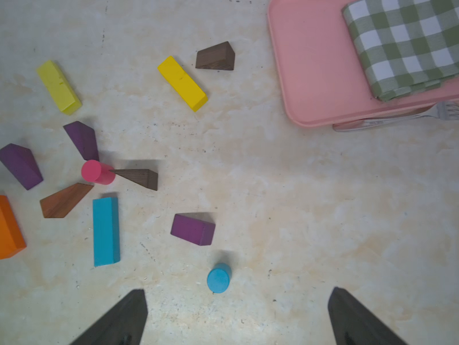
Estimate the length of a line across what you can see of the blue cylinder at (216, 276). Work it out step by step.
Actual size ≈ 2.8 cm
Opposite edges: (208, 274), (230, 281)
Apparent size = √((230 − 208)² + (281 − 274)²) = 23 px
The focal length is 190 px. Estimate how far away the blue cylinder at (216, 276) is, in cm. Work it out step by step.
Depth = focal length × actual size / apparent size = 190 × 2.8 / 23 = 23.1 cm
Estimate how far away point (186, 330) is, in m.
0.269
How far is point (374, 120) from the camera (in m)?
0.286
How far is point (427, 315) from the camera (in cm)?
25.4
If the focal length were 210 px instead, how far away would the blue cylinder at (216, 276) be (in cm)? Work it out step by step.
Depth = focal length × actual size / apparent size = 210 × 2.8 / 23 = 25.6 cm
